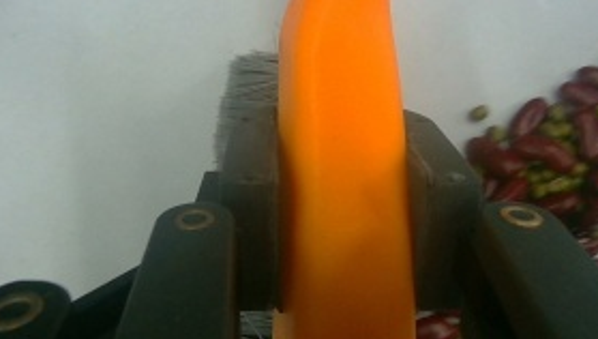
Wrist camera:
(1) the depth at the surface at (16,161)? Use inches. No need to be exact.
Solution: Looks like 6 in.
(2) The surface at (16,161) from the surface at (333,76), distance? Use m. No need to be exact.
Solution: It's about 0.13 m.
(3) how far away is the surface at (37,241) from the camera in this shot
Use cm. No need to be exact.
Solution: That's 14 cm.
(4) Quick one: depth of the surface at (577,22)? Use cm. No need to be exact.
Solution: 14 cm or so.
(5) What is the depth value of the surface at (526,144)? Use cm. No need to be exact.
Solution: It's about 13 cm away.
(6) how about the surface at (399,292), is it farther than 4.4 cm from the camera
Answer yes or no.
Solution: yes
